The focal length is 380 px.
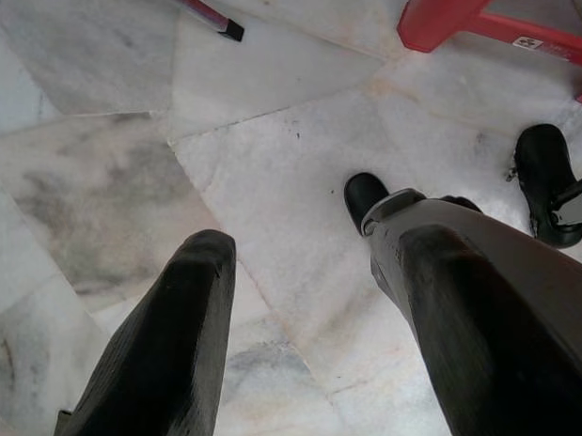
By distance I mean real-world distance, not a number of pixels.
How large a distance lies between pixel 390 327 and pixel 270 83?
0.45 m

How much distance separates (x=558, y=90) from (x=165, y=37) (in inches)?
24.07

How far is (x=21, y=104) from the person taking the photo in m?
0.64

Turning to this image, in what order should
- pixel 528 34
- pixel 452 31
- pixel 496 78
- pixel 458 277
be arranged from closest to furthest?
pixel 458 277
pixel 528 34
pixel 452 31
pixel 496 78

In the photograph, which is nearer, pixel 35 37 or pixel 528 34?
pixel 528 34

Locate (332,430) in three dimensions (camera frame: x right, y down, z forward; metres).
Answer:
(0.076, 0.388, 0.686)

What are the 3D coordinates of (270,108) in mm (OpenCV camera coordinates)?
(-31, -174, 606)

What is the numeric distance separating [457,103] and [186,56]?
43.0cm

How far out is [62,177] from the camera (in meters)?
0.65

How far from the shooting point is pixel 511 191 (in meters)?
0.60

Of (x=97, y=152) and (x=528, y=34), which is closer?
(x=528, y=34)

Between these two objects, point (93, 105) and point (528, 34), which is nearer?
point (528, 34)

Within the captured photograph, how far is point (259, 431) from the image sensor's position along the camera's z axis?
0.70 meters

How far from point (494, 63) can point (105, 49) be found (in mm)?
607

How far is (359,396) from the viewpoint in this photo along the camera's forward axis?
2.200ft

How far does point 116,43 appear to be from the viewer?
1.991 ft

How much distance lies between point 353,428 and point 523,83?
0.64 meters

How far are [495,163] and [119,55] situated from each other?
2.048 ft

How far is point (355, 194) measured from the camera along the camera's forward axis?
59.6cm

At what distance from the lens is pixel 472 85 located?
58.0 centimetres

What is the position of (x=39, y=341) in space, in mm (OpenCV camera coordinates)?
(-471, 232, 711)

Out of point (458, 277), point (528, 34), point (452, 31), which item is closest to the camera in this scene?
point (458, 277)

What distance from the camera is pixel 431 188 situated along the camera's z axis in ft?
2.00
